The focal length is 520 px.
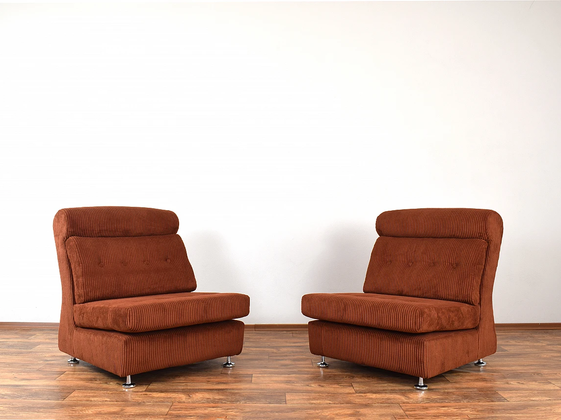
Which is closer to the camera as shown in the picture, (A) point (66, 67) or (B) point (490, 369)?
(B) point (490, 369)

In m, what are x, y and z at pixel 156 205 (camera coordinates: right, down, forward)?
(-1.12, -0.04, 4.64)

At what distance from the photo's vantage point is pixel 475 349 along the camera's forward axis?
3119 millimetres

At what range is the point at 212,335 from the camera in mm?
3197

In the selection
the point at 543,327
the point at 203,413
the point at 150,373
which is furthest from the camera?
the point at 543,327

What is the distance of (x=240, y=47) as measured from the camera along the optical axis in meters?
4.68

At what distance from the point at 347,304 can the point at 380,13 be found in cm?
291

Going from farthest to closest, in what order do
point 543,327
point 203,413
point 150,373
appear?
point 543,327 > point 150,373 > point 203,413

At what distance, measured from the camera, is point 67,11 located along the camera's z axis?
4.69 meters

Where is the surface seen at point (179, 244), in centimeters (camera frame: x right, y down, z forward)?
(-74, 25, 377)

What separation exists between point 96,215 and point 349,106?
8.01 feet

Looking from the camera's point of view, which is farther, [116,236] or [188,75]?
[188,75]

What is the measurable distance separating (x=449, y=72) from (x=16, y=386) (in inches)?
165

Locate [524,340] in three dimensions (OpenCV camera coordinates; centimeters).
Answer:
(194, 104, 413)

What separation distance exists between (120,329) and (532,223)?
370cm

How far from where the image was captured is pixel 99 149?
15.3ft

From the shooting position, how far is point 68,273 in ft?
10.5

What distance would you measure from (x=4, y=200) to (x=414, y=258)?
142 inches

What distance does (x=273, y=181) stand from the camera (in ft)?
15.2

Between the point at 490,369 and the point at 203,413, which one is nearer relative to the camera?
the point at 203,413

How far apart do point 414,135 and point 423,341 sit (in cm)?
240

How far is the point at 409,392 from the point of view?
2789 mm

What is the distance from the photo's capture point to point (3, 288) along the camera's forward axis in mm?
4620
